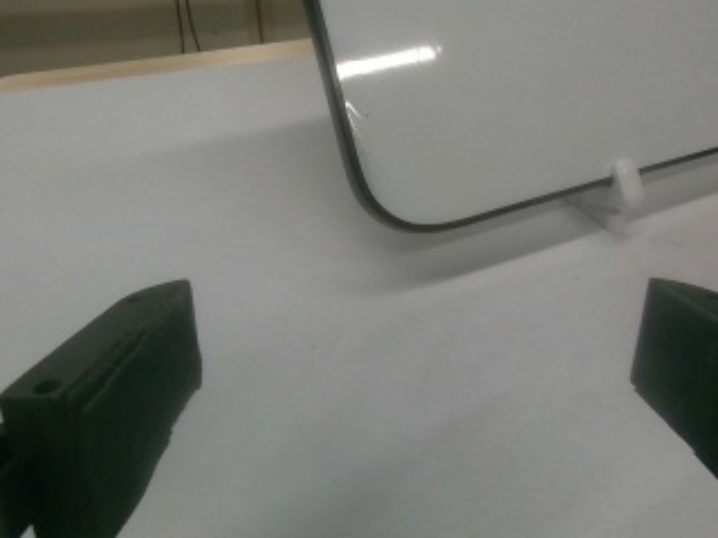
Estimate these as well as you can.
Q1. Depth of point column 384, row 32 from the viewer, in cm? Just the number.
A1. 19.3

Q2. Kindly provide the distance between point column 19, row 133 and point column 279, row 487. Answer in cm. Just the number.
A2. 28.9

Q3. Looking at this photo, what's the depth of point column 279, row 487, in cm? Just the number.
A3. 15.3

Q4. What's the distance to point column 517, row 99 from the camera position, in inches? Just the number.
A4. 8.3

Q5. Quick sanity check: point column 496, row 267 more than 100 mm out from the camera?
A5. yes

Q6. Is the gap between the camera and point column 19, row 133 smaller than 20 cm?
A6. no

